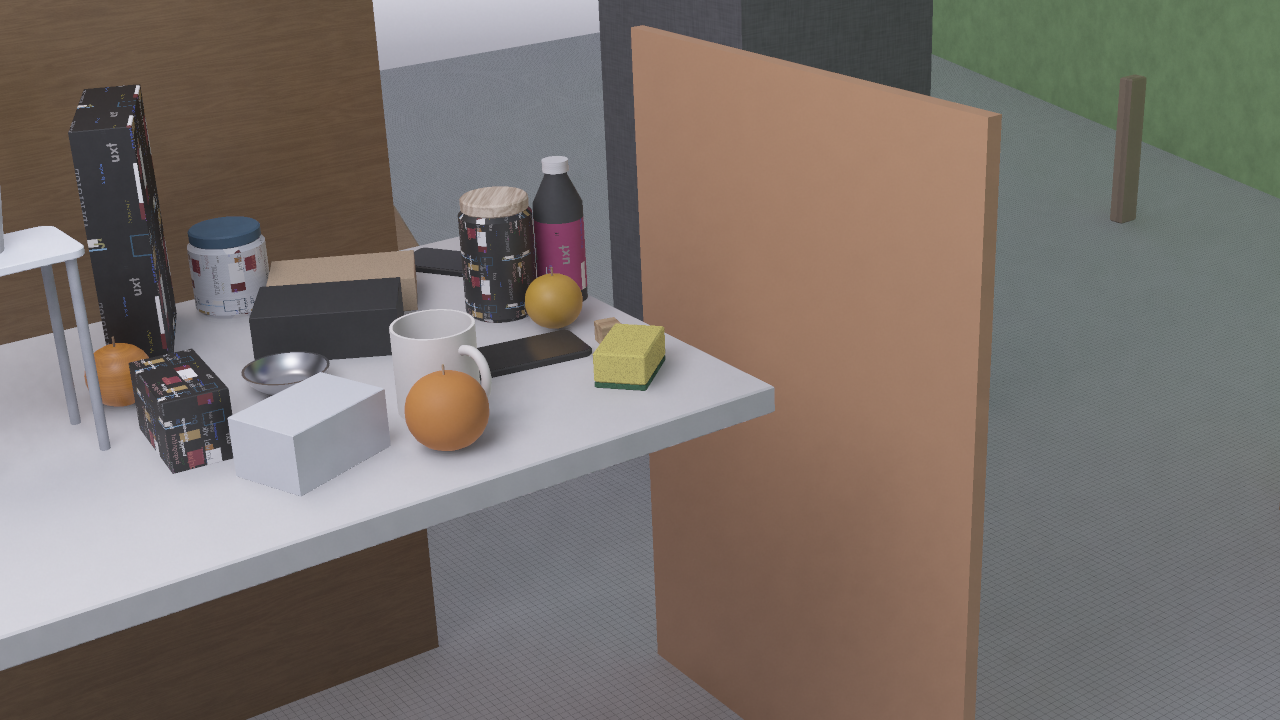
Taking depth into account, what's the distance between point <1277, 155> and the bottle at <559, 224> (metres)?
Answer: Between point <1277, 155> and the bottle at <559, 224>, the distance is 3.36 m.
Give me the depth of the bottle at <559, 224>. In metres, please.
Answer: Relative to the camera, the bottle at <559, 224> sits at a depth of 1.87 m.
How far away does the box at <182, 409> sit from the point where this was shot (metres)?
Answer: Along the camera's viewing axis, the box at <182, 409> is 1.52 m out.
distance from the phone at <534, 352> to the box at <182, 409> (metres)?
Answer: The actual distance between the phone at <534, 352> and the box at <182, 409> is close to 0.39 m.
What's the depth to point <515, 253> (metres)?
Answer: The photo places point <515, 253> at a depth of 1.83 m.
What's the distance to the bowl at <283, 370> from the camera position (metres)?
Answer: The bowl at <283, 370> sits 1.74 m from the camera.
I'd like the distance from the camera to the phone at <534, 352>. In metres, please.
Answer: The distance from the camera to the phone at <534, 352> comes out to 1.76 m.
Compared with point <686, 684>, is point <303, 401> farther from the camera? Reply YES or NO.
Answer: NO
